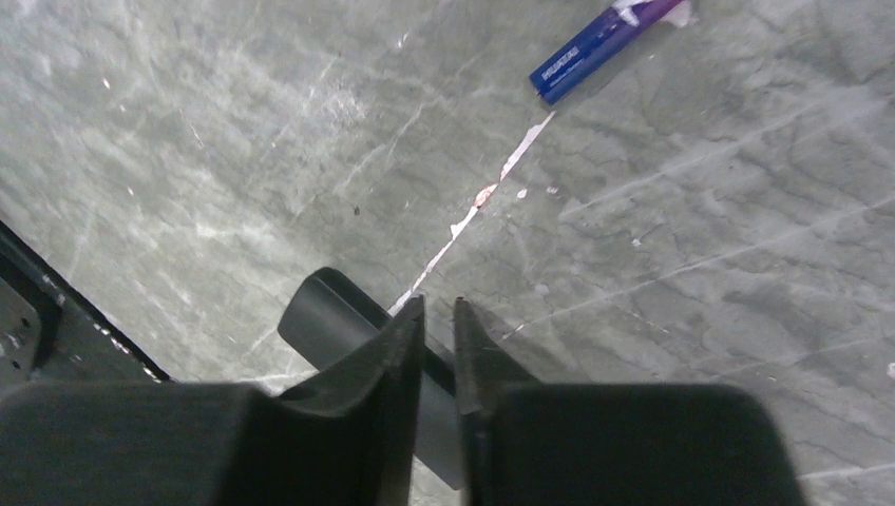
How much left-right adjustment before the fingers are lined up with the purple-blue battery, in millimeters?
right by 46 millimetres
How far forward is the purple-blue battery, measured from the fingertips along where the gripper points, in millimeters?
30 millimetres
